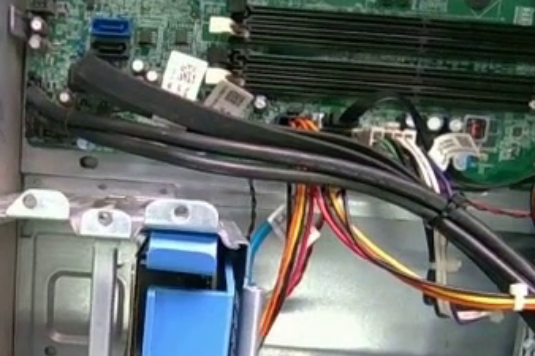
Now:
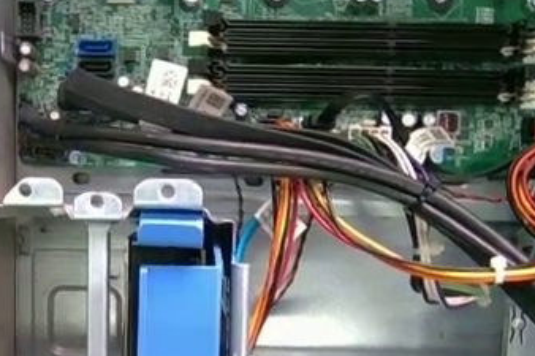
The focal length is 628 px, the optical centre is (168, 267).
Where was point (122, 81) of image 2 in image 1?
[137, 65]
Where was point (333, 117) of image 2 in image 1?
[355, 118]
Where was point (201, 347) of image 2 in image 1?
out of view
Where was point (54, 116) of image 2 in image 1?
[64, 97]
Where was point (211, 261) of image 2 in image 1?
[222, 286]
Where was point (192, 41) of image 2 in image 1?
[213, 27]
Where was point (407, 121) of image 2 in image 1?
[433, 124]
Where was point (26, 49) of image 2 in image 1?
[37, 25]
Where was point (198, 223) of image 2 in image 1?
[212, 248]
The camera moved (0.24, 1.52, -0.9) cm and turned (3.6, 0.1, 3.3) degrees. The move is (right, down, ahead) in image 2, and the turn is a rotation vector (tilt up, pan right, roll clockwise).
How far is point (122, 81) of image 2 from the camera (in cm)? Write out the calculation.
Match in image 1: (137, 65)
Lens distortion: small
Without the rotation = (137, 65) rotated by (-3.6, -0.1, -3.3) degrees = (126, 110)
Disparity in y = 110 - 81 = 29 px
Pixels from centre = 110 - 267 = -157 px
Depth = (focal length · move down - pixels from centre · move ahead) / disparity = (628 · 1.52 - (-157) · (-0.9)) / 29 = (954.56 - 141.3) / 29 = 813.26 / 29 = 28.0 cm
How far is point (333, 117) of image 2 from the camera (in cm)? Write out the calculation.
Match in image 1: (355, 118)
Lens distortion: small
Without the rotation = (355, 118) rotated by (-3.6, -0.1, -3.3) degrees = (344, 149)
Disparity in y = 149 - 117 = 32 px
Pixels from centre = 149 - 267 = -118 px
Depth = (focal length · move down - pixels from centre · move ahead) / disparity = (628 · 1.52 - (-118) · (-0.9)) / 32 = (954.56 - 106.2) / 32 = 848.36 / 32 = 26.5 cm
